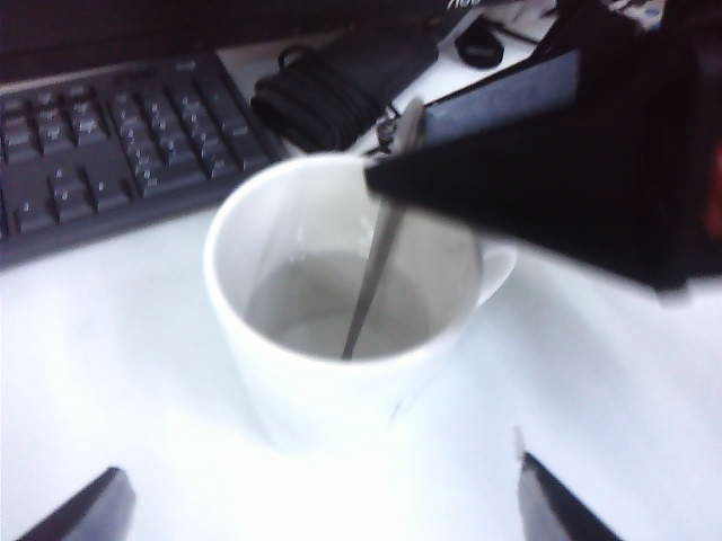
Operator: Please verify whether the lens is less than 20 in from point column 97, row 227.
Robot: yes
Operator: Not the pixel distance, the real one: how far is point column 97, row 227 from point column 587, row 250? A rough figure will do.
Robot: Looks like 10 in.
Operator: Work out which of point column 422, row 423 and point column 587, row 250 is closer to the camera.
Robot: It's point column 587, row 250.
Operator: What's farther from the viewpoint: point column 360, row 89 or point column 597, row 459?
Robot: Point column 360, row 89 is farther.
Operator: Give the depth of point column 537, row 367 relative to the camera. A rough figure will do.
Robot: Roughly 11 in.
